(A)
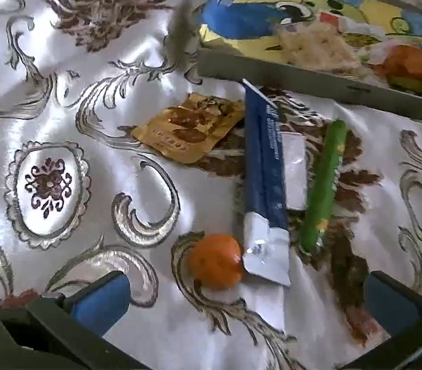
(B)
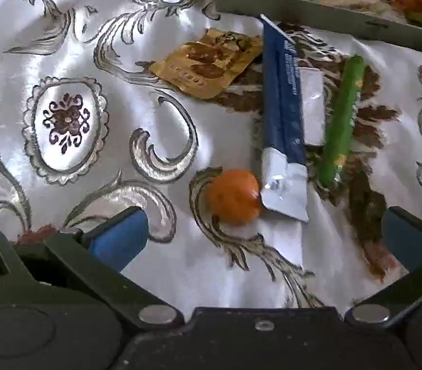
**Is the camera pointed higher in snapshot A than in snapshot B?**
yes

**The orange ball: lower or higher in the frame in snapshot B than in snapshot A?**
higher

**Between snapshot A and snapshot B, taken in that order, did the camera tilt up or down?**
down

